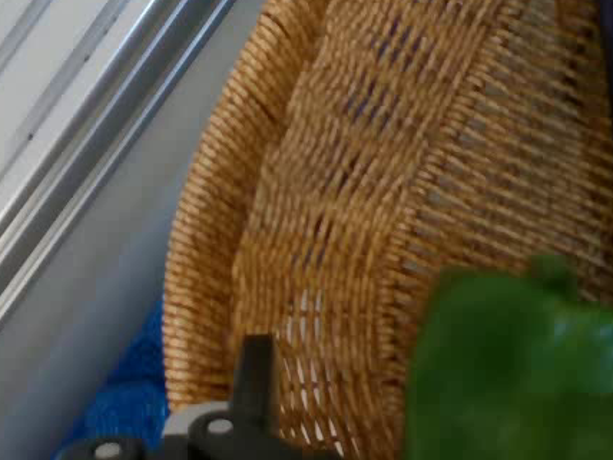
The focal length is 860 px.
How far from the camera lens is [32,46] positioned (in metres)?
0.375

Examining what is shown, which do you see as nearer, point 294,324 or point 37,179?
point 294,324

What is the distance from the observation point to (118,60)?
1.195 feet

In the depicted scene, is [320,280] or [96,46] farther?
[96,46]

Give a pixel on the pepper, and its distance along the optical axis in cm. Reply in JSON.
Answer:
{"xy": [530, 396], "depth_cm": 23.3}

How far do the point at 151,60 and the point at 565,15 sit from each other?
0.176 meters

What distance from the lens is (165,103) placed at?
0.373 meters

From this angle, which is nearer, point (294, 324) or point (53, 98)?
point (294, 324)

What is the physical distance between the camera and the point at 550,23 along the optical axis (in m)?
0.272

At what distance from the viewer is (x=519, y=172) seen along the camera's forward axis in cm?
27.4

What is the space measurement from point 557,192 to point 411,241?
0.050 m

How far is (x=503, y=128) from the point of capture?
27.2 cm

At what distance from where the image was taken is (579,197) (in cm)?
27.4

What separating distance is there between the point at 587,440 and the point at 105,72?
24.1cm

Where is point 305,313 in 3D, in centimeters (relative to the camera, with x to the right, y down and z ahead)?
(0.0, 2.5, 26.4)

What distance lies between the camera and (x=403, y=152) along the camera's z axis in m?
0.268

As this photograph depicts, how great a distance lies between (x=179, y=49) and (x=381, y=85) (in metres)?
0.133

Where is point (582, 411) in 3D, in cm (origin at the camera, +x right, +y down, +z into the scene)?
(7.1, 4.7, 22.7)
